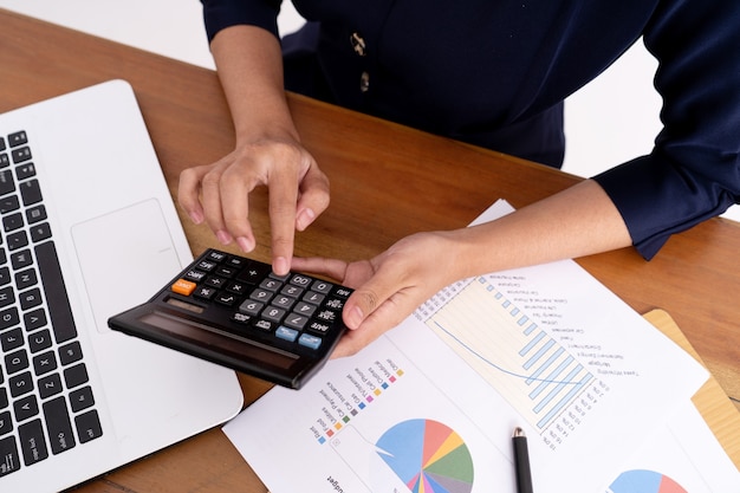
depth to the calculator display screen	0.645 m
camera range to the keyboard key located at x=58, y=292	0.707 m
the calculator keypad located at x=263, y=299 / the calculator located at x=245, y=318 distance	0.022 m
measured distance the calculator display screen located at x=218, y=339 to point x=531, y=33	0.378 m
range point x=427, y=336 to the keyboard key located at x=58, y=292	0.298 m
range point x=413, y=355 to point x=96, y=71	0.423 m
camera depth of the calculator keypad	0.680 m
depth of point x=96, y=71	0.859 m
